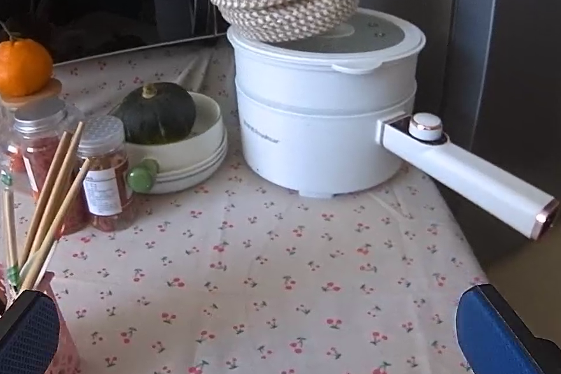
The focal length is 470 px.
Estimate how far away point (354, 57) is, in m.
0.47
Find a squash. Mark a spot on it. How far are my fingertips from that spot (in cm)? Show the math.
Where the fingertips would meet: at (265, 278), depth ~ 12.9 cm
Squash: at (158, 112), depth ~ 56.2 cm
Ahead = object depth - fingertip depth = 56.2 - 12.9 = 43.3 cm
Right of the fingertips ~ -12.7 cm
Down from the fingertips ~ -8.0 cm
Total distance = sqrt(ahead**2 + right**2 + down**2) = sqrt(43.3**2 + (-12.7)**2 + (-8.0)**2) = 45.8 cm
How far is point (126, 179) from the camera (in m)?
0.50
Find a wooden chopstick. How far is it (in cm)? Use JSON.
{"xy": [62, 143], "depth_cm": 31.1}
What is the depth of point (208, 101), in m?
0.63
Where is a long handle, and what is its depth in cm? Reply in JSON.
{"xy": [416, 137], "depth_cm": 47.1}
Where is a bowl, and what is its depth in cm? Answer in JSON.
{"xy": [179, 155], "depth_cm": 54.1}
